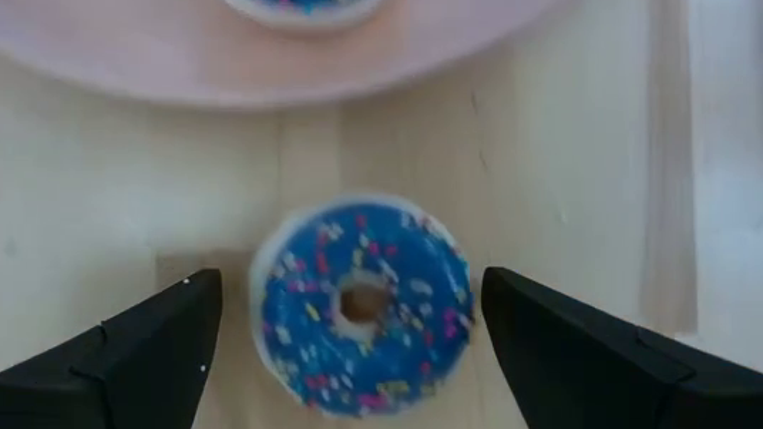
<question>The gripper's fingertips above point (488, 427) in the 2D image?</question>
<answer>Yes</answer>
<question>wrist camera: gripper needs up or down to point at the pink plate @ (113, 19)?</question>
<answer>Up</answer>
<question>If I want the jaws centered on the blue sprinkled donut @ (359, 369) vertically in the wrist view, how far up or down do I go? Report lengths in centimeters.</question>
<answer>0.6 cm down</answer>
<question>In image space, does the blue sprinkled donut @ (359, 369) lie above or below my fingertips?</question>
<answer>Below</answer>
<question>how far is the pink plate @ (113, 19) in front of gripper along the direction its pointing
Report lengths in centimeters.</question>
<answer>About 0.7 cm</answer>
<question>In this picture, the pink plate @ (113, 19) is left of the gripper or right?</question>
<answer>Left</answer>
